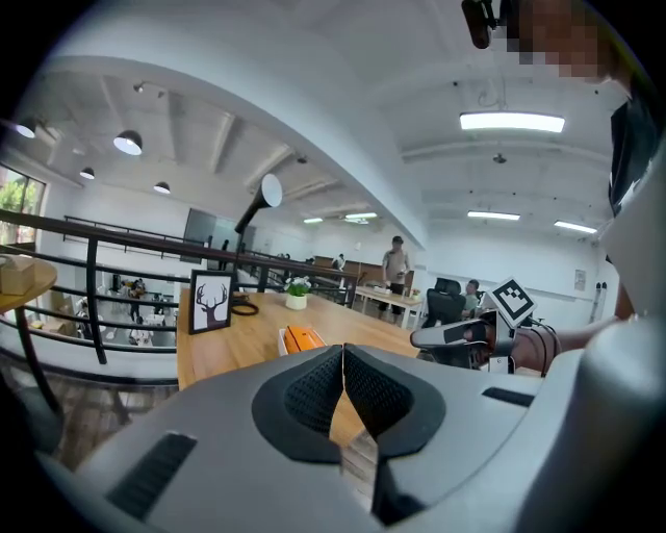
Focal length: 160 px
Operator: Give the depth of the spot at pixel column 349, row 384 relative to the camera.
Robot: 0.3 ft.
Operator: What's the camera depth reading for the spot at pixel column 318, row 157?
Robot: 4.9 ft.
Operator: What's the range from the camera to the spot at pixel column 425, row 180?
Robot: 10.4 ft.
Operator: Can you tell how far the spot at pixel column 434, row 193 is from the camera?
Robot: 11.6 ft.
Operator: Which is further off, the spot at pixel column 385, row 264 or the spot at pixel column 315, row 143?
Robot: The spot at pixel column 385, row 264.
Operator: Find the depth of the spot at pixel column 251, row 162.
Robot: 12.0 ft.
